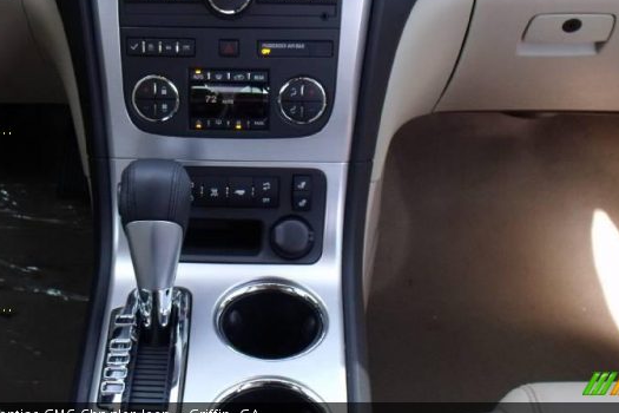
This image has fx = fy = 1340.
How long would the gear shift lever at (155, 229) be if I held it up to a ruler in cm? Tell me briefly. That's around 13.0 centimetres.
What's the z-distance of the gear shift lever at (155, 229) from the camera in cm? Tell me briefly. The gear shift lever at (155, 229) sits about 104.0 centimetres away.
the gear shift lever at (155, 229), width
Measure in cm. Tell me briefly. It's about 4.8 centimetres across.
How wide is the cup holder at (271, 320) where the fingers would close on it in cm? Tell me briefly. It's about 9.3 centimetres across.
Determine the distance from the cup holder at (271, 320) to the gear shift lever at (155, 229). Measure in cm. Tell me briefly. 18.5 centimetres or so.
Estimate how far from the lens the cup holder at (271, 320) is. Measure in cm. Tell me briefly. I'd estimate 116.8 centimetres.
